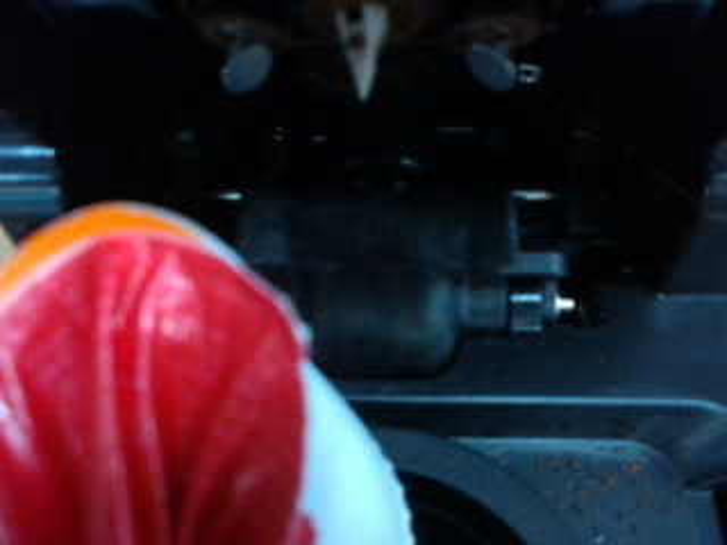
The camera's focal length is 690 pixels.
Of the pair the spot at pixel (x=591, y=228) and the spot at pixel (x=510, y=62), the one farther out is the spot at pixel (x=591, y=228).
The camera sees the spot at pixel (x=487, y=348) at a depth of 0.101 m.
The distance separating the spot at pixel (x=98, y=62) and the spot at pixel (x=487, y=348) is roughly 0.064 m.
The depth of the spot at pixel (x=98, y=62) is 0.086 m.
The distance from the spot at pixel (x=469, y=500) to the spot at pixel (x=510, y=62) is 0.056 m.
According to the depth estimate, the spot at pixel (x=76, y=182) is 0.097 m from the camera.
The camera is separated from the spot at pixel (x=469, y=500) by 0.091 m.
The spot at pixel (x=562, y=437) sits 0.102 m from the camera.
